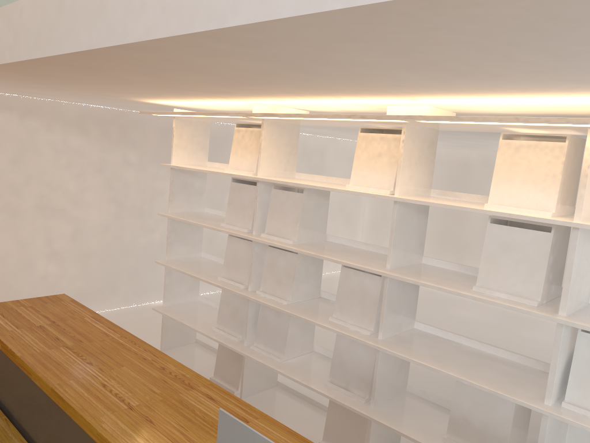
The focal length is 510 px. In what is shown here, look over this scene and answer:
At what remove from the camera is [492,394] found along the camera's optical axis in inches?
80.1

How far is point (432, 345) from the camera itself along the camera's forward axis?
231cm

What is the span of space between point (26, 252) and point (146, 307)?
1.21 meters

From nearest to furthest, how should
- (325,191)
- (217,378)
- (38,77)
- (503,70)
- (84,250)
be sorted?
(503,70) < (38,77) < (325,191) < (217,378) < (84,250)

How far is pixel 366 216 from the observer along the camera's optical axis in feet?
24.2

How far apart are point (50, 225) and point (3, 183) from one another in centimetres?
49

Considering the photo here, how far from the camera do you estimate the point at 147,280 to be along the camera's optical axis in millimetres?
4946

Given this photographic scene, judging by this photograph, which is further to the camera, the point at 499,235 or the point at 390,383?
the point at 390,383

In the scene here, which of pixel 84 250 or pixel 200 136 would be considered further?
pixel 84 250

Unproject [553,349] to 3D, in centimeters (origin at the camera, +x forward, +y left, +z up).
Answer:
(179, -91, -45)

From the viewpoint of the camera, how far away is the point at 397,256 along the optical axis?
2.31 meters

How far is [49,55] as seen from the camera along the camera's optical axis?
174 centimetres

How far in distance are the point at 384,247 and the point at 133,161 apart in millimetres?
2869

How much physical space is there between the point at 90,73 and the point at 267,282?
1.41m

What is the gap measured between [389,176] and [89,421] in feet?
5.05

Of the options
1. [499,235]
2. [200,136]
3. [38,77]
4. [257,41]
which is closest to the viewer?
[257,41]

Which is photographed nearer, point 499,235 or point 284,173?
point 499,235

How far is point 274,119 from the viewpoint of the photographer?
108 inches

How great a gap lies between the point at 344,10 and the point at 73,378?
1.80 meters

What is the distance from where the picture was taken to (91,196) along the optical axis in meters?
4.42

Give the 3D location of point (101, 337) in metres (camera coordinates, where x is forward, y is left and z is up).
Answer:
(2.48, 0.94, -0.56)

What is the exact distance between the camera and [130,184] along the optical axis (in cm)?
467

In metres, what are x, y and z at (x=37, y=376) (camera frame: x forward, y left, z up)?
(2.04, 1.03, -0.62)
